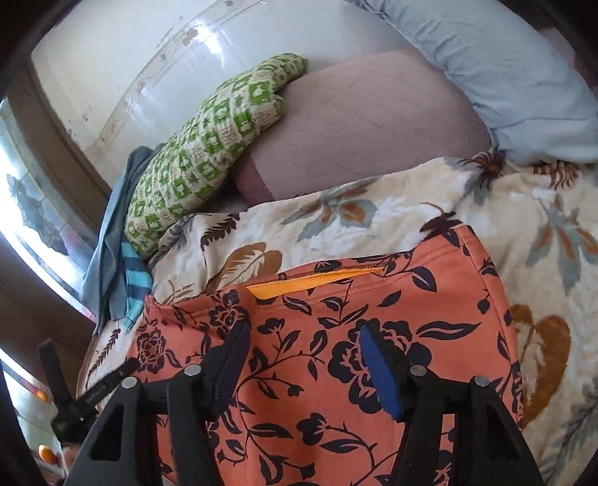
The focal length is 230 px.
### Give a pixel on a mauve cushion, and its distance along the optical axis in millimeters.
(355, 123), 333 millimetres

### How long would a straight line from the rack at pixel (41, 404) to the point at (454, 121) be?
There isn't a rack in this view.

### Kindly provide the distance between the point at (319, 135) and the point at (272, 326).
The Euclidean distance from the point at (319, 135) to the point at (272, 326) measures 325 millimetres.

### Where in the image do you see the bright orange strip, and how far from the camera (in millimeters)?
(314, 282), 241 millimetres

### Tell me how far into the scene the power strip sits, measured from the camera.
I don't see a power strip.

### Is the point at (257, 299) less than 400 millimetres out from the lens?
yep

